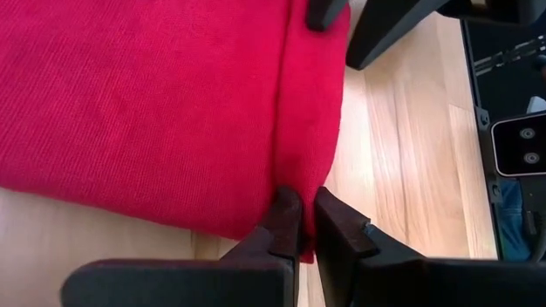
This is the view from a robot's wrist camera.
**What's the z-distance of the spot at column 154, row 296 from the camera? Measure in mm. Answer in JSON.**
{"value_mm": 37}

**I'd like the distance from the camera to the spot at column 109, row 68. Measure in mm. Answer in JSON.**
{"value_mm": 82}

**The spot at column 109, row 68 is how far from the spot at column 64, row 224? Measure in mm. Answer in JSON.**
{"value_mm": 45}

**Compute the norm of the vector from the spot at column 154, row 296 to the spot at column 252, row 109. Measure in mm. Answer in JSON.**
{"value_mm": 77}

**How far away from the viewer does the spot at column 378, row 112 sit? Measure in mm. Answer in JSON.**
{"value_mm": 160}

